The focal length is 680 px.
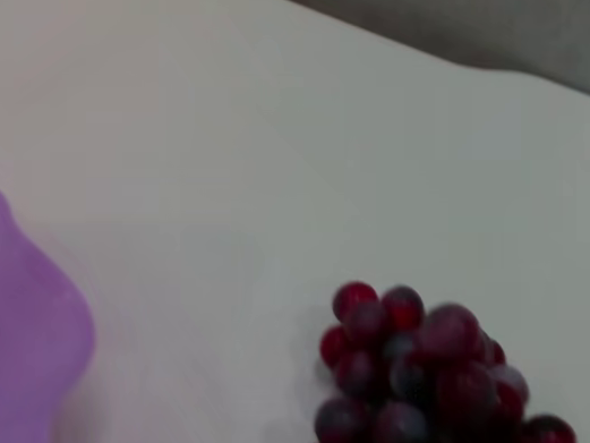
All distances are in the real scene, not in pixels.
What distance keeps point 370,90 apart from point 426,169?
0.068m

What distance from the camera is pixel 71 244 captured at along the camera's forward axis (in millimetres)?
286

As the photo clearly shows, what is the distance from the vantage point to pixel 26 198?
0.295 metres

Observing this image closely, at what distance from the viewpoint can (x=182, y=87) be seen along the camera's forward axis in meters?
0.374

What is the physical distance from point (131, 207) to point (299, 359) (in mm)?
102

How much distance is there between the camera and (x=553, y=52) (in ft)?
1.616

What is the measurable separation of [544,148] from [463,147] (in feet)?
0.167

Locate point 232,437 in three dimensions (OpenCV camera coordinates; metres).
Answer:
(-0.022, 0.077, 0.247)

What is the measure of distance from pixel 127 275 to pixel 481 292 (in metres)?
0.158

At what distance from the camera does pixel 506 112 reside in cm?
41.3

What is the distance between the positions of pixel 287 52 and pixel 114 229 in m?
0.175

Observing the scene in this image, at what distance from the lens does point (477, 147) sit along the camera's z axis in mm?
386

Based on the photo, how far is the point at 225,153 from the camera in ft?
1.139

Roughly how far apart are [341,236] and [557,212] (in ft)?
0.406

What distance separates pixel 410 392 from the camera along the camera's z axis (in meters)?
0.221

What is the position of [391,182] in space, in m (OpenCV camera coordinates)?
(0.050, -0.020, 0.355)

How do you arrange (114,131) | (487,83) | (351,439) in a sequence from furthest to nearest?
(487,83) > (114,131) > (351,439)

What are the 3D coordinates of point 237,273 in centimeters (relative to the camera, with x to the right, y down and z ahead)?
(-2.5, 2.3, 29.8)

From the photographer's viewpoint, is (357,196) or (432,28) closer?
(357,196)

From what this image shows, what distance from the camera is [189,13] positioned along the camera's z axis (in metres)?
0.420

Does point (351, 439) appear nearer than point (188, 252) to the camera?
Yes

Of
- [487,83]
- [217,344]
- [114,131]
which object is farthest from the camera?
[487,83]

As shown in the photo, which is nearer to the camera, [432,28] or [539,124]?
[539,124]
